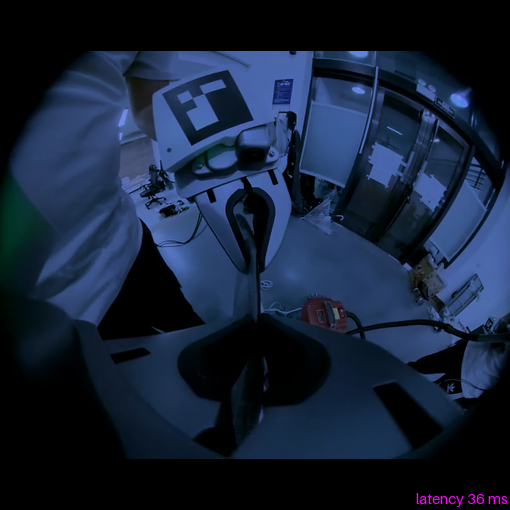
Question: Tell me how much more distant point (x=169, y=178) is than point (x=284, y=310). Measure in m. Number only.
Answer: 2.38

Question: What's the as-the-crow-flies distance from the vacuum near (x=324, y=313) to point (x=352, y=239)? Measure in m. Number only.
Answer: 1.81

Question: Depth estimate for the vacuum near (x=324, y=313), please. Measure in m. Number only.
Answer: 0.52

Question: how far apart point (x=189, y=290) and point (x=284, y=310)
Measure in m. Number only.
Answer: 0.90

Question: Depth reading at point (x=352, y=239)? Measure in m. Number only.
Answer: 1.70

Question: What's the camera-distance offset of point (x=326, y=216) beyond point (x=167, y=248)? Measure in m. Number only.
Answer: 0.35

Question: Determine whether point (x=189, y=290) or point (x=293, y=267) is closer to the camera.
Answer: point (x=189, y=290)

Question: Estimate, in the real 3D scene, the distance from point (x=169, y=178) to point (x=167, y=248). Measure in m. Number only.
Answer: 3.79

